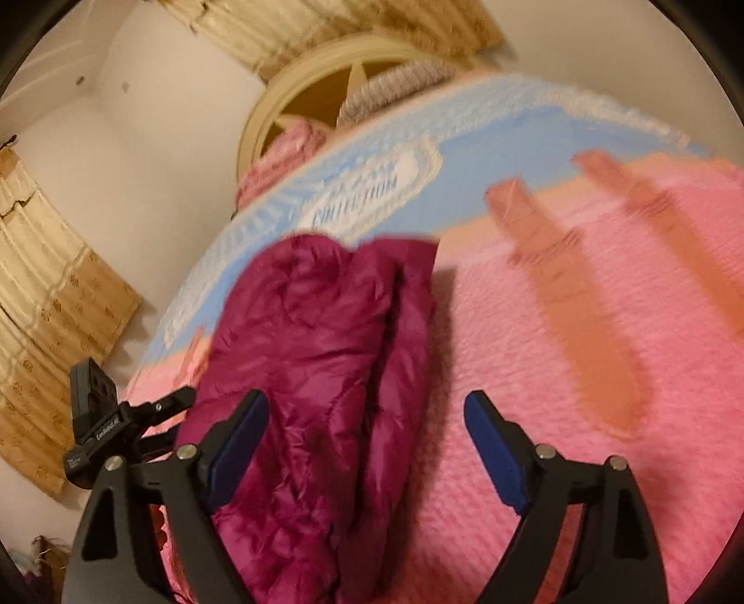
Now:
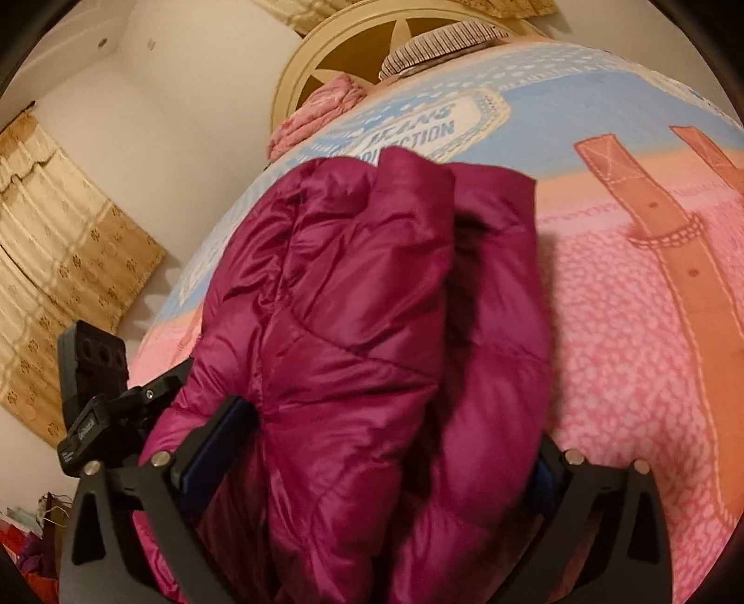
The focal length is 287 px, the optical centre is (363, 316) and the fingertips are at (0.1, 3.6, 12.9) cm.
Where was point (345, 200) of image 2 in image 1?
[323, 266]
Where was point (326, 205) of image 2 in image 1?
[311, 269]
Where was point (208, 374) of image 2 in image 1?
[220, 390]
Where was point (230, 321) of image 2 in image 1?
[242, 346]
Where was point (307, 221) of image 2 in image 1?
[299, 279]
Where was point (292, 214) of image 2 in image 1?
[287, 273]
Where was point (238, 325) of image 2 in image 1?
[250, 348]
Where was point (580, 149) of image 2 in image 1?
[487, 197]
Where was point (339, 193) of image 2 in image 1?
[319, 261]
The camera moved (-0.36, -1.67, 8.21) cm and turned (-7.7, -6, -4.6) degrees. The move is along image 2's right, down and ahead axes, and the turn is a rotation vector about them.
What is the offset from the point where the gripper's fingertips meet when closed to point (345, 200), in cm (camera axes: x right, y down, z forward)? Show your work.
In image 1: (323, 266)
Lens distortion: too large to triangulate
Depth ≈ 11.7 cm
Right of the camera ≈ -0.8 cm
Down from the camera ≈ -5.0 cm
Offset = (right, down, depth) − fingertips = (-0.8, -5.0, 11.7) − (0.1, 3.6, 12.9) = (-0.9, -8.6, -1.2) cm
Between the fingers? no
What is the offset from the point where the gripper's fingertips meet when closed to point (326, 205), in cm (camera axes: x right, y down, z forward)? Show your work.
In image 1: (311, 269)
Lens distortion: too large to triangulate
Depth ≈ 11.7 cm
Right of the camera ≈ -1.6 cm
Down from the camera ≈ -4.8 cm
Offset = (right, down, depth) − fingertips = (-1.6, -4.8, 11.7) − (0.1, 3.6, 12.9) = (-1.7, -8.4, -1.2) cm
Between the fingers? no
